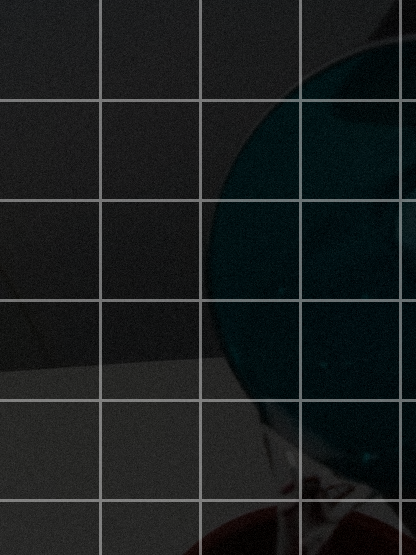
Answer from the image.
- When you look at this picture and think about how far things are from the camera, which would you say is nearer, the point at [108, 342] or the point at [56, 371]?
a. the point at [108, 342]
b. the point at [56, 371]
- b. the point at [56, 371]
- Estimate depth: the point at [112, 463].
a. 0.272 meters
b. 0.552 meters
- a. 0.272 meters
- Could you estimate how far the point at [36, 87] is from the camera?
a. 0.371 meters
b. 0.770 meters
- a. 0.371 meters
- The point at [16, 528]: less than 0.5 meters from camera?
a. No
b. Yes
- b. Yes
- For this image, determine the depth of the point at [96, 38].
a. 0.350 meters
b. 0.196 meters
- a. 0.350 meters
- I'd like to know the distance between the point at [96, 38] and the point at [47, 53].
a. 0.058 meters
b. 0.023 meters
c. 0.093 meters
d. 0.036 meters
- d. 0.036 meters
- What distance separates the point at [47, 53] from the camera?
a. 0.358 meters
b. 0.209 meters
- a. 0.358 meters
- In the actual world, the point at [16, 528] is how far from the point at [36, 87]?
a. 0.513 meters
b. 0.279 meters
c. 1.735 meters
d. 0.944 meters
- b. 0.279 meters
